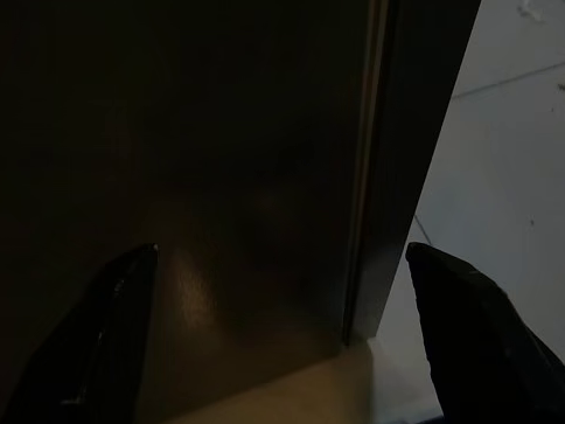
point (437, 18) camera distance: 21.4 cm
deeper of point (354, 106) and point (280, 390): point (280, 390)
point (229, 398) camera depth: 62.3 cm
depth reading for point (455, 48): 23.3 cm
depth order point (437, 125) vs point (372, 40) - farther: point (437, 125)
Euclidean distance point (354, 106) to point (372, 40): 3.8 cm
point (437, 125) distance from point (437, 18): 7.8 cm
